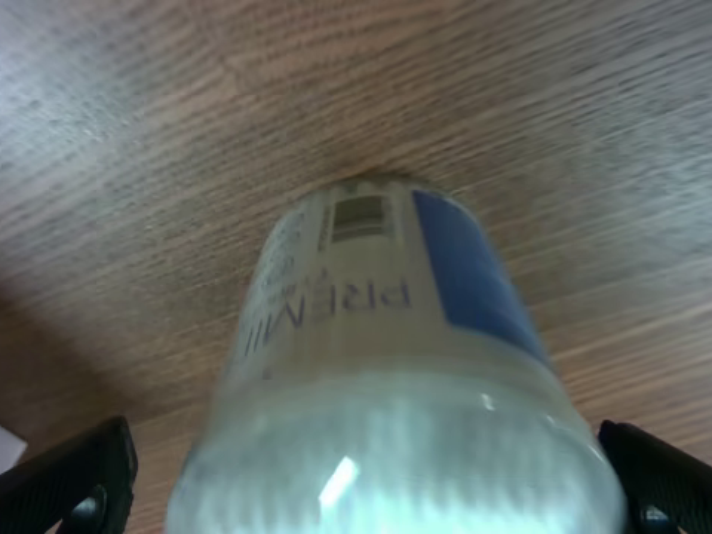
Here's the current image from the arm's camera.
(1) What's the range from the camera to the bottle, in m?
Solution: 0.067 metres
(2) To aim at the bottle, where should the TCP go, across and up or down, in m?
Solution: 0.003 metres to the right, 0.023 metres up
